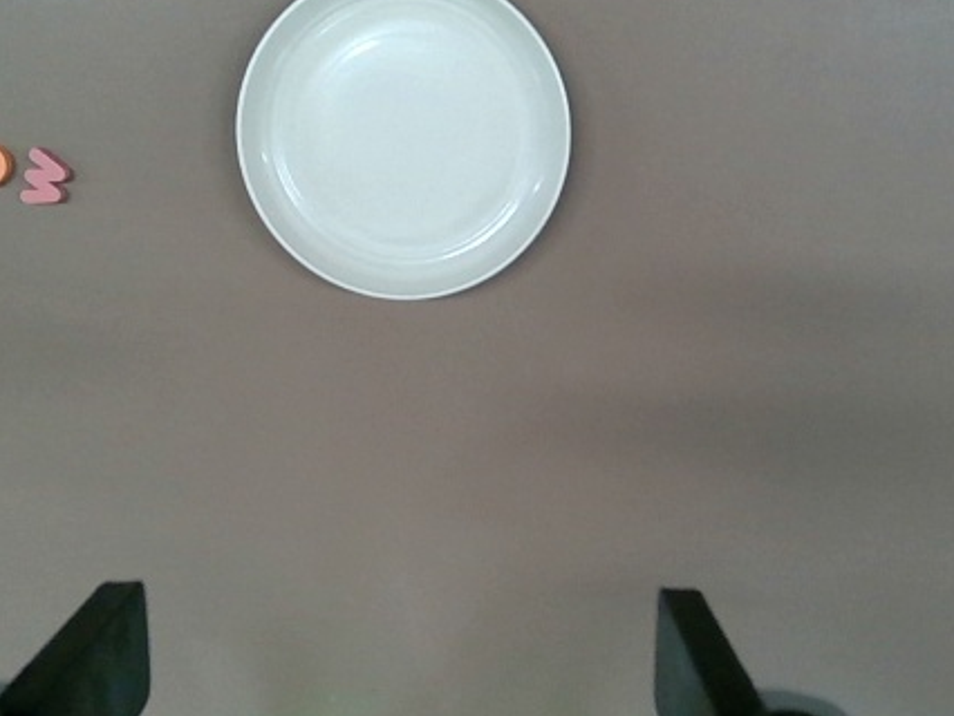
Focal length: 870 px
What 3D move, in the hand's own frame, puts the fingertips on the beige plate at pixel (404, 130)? 0.024 m left; 0.115 m up; 0.385 m forward
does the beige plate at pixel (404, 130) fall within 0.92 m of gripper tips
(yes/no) Yes
